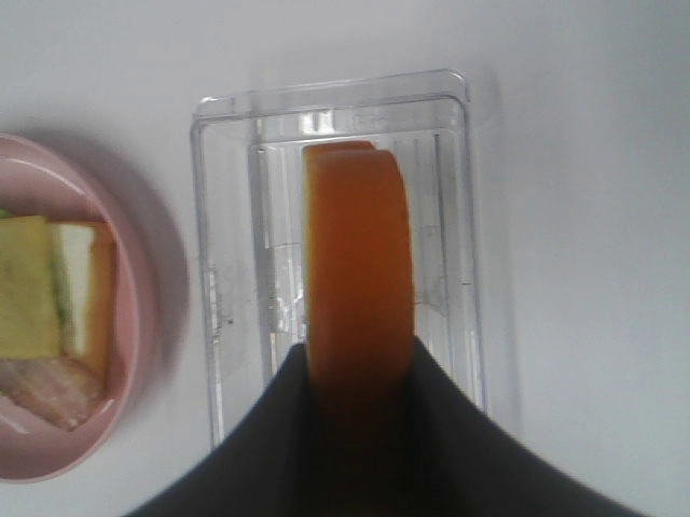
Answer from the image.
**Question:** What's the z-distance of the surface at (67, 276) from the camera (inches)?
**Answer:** approx. 12.1 inches

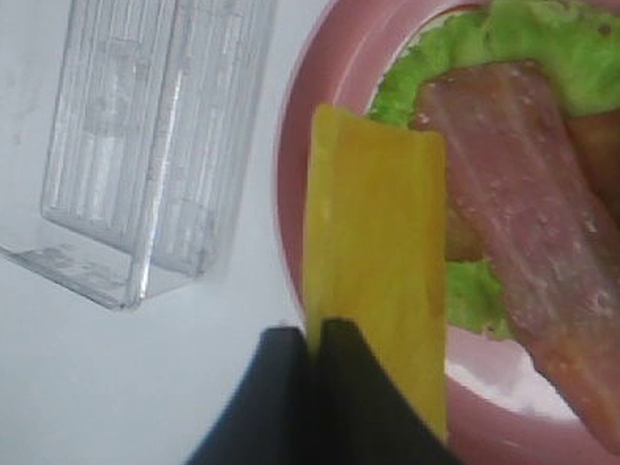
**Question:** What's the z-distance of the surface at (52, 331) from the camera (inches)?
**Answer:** approx. 17.3 inches

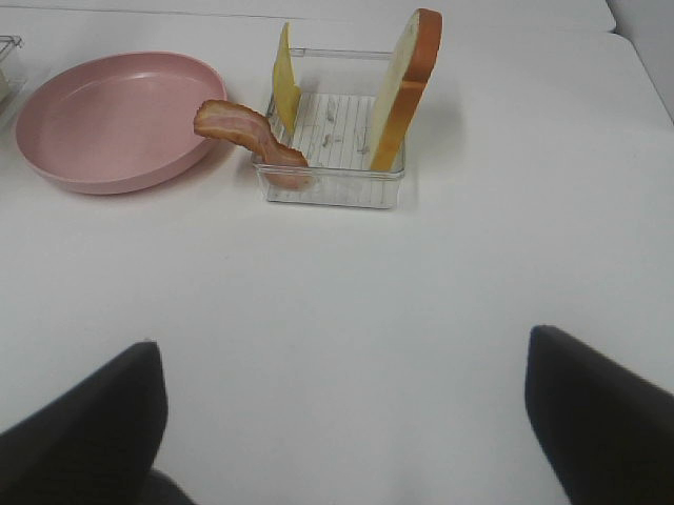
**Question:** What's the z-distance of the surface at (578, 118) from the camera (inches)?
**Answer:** approx. 21.3 inches

